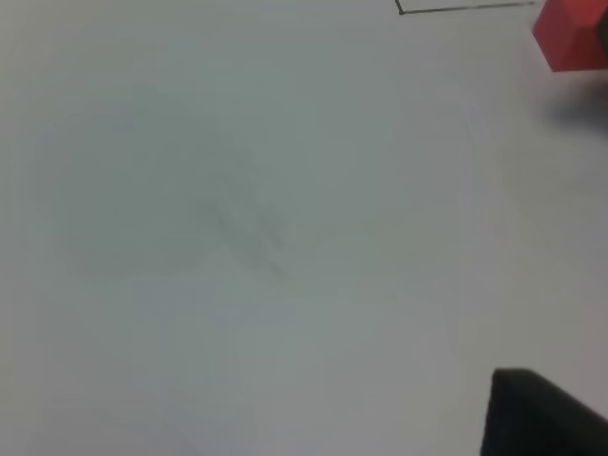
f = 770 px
- In a straight line, how far is the unframed red cube at x=574, y=9 from the fingertips (cm)? Just the number.
= 44
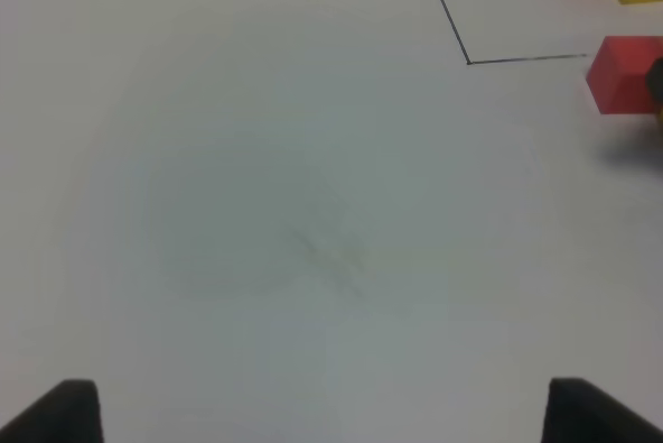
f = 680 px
- In a straight line, how far is the unframed red cube at x=624, y=60 from the fingertips (cm)? Just the number.
= 43
